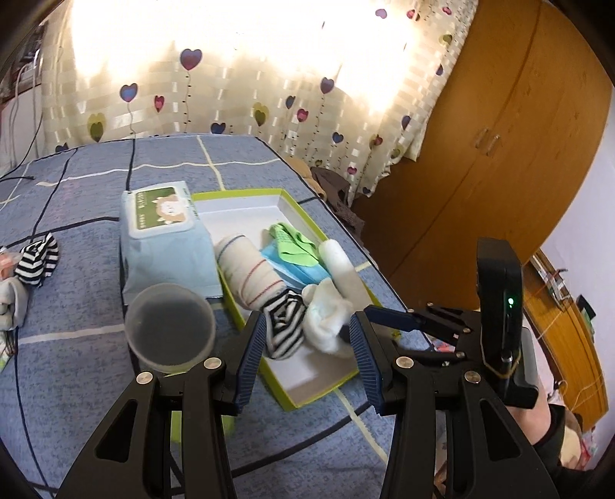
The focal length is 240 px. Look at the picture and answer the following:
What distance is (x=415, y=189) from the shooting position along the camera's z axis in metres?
0.912

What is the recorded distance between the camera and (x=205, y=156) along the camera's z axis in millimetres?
438

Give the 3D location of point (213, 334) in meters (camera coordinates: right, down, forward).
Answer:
(-0.067, 0.055, 0.155)

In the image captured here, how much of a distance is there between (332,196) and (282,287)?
71.7 centimetres

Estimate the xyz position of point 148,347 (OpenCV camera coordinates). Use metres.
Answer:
(-0.108, 0.062, 0.127)

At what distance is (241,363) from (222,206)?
28.9 cm

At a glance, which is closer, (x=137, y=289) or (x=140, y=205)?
(x=137, y=289)

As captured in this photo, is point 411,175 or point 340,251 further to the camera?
point 411,175

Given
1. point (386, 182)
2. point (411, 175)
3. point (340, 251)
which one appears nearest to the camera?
point (340, 251)

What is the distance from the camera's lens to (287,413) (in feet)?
0.583

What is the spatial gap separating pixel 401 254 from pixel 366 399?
36.27 inches

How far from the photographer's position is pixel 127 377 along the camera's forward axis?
0.464 ft

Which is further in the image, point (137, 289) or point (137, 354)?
point (137, 289)

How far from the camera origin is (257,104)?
59.1 cm

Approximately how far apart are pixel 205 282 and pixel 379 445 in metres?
0.236

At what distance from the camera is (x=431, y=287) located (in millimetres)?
948

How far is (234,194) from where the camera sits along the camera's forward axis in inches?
12.85

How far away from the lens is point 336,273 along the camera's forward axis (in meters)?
0.272

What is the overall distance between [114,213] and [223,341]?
0.239 m

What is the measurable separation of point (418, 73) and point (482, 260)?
93.0 centimetres

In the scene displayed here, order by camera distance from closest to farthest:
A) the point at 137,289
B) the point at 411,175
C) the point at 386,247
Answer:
the point at 137,289 < the point at 411,175 < the point at 386,247

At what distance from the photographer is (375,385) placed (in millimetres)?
74

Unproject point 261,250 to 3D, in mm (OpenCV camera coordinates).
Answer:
(-50, -8, 267)
